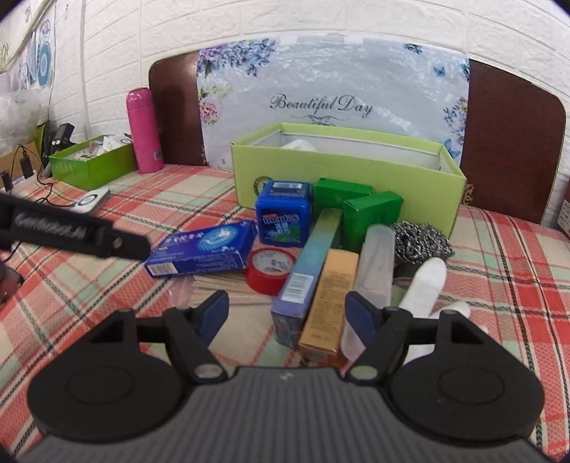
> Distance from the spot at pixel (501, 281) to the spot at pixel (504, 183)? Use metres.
Straight line: 0.217 metres.
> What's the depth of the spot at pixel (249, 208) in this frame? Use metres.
The depth is 0.356 metres.
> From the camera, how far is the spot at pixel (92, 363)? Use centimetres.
4.8 centimetres or so.
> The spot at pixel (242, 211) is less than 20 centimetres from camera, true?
no
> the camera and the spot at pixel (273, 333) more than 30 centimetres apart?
no
